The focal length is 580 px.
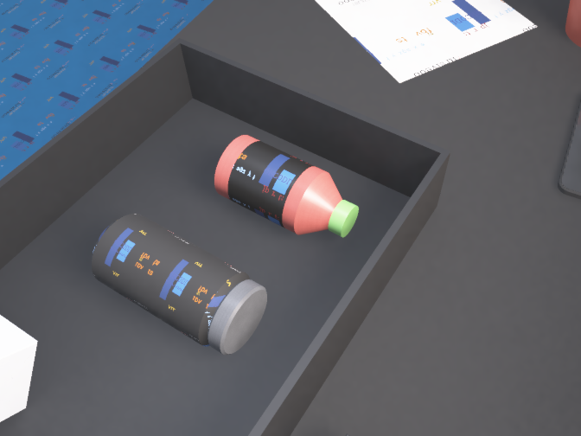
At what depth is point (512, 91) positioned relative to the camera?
64.4 cm

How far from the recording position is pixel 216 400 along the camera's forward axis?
1.459 feet

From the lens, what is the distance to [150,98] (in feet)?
1.949

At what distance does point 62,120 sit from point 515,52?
1472 millimetres

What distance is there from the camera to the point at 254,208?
519 mm

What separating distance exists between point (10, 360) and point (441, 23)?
59.9 centimetres

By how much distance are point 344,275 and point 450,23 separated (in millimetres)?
397

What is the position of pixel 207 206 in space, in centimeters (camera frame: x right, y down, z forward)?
(-7.9, -1.1, 55.9)

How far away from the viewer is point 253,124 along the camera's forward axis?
0.619m

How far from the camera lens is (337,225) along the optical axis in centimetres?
49.2

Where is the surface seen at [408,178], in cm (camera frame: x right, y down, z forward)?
(11.0, -3.7, 53.7)

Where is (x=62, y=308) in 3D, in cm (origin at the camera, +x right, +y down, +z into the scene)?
(-19.0, 7.5, 49.9)

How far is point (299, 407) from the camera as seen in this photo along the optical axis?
416 mm

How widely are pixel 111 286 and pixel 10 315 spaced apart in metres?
0.096

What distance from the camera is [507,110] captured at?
626 millimetres

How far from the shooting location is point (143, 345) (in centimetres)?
47.5

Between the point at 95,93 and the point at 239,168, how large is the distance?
1.514 metres
